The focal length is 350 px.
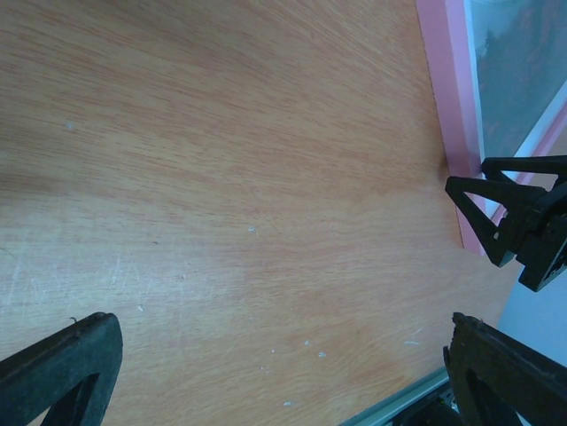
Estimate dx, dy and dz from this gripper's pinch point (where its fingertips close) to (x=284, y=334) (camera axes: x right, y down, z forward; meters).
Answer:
(0.002, 0.052, 0.147)

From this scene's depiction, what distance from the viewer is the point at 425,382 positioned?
0.473 metres

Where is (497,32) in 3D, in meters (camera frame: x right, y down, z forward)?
(0.178, -0.146, 0.282)

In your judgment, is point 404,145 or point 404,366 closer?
point 404,145

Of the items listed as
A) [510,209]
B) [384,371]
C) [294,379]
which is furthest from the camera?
[384,371]

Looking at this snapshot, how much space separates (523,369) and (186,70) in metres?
0.145

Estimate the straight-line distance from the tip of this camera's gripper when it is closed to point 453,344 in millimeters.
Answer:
45

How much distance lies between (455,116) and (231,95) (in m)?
0.199

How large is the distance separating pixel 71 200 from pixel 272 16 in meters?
0.119

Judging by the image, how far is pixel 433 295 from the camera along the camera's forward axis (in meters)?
0.400

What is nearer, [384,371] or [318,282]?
[318,282]

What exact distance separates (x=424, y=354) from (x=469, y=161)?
27.1 centimetres

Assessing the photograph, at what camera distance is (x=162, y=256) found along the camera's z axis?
0.535 ft

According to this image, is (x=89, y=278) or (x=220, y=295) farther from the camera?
(x=220, y=295)

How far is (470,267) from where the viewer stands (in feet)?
1.488

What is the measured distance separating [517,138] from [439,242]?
0.152 metres

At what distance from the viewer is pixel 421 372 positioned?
1.511 feet

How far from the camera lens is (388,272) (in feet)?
1.018

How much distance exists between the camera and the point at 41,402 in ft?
0.215

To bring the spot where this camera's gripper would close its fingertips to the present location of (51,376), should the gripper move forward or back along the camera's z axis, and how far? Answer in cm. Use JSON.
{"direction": "back", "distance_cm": 2.7}

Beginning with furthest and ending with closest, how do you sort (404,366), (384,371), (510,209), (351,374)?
1. (404,366)
2. (384,371)
3. (351,374)
4. (510,209)

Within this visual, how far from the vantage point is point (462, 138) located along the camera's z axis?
287 mm

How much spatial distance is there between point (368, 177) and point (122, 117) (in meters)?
0.169

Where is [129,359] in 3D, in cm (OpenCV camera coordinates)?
(-7.4, 7.3, 16.9)

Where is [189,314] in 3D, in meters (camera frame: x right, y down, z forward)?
(-0.049, 0.055, 0.184)

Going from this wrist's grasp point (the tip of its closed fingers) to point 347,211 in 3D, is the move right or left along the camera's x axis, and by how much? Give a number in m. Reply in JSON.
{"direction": "right", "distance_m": 0.046}

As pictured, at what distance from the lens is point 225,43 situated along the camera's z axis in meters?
0.151
